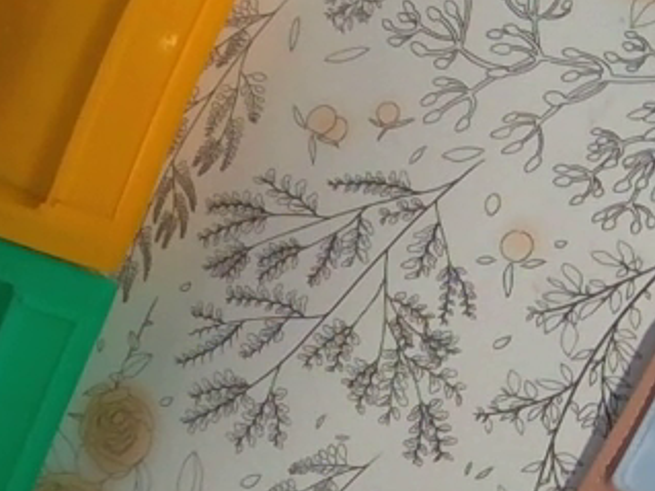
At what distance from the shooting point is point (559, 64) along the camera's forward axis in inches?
10.49

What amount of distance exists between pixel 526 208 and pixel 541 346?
0.039 m

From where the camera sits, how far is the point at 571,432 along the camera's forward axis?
0.256 metres

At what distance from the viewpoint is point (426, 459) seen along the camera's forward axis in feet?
0.865

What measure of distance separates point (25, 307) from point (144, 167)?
2.10 inches

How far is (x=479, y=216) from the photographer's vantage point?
0.267 metres

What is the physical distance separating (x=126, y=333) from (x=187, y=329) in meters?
0.022

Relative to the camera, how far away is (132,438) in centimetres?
28.5

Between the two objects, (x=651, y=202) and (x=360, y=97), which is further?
(x=360, y=97)

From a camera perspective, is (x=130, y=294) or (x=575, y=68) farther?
(x=130, y=294)

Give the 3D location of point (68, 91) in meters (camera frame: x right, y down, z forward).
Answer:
(-0.090, -0.053, 0.299)

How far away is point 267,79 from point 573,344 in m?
0.122

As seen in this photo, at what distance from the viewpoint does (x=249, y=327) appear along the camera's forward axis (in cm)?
27.9

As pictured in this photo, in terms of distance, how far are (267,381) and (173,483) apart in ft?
0.151

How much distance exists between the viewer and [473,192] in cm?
26.8

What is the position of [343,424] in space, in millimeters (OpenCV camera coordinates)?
(4, 54, 270)

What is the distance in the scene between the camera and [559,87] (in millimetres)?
266

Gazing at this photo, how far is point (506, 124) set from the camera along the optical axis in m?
0.268

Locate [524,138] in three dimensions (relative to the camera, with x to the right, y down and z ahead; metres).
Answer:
(0.055, -0.031, 0.266)

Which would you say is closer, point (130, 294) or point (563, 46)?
point (563, 46)

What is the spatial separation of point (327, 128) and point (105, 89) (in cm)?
7.1
